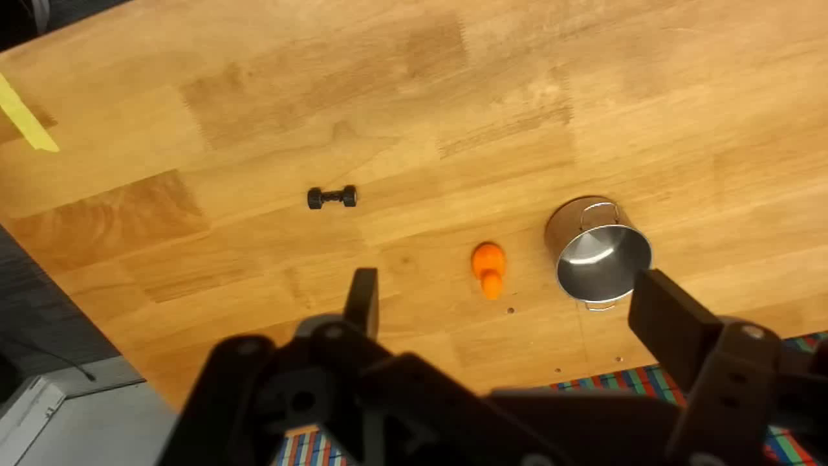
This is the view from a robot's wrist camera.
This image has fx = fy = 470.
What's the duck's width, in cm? 3.8
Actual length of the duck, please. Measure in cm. 6.4
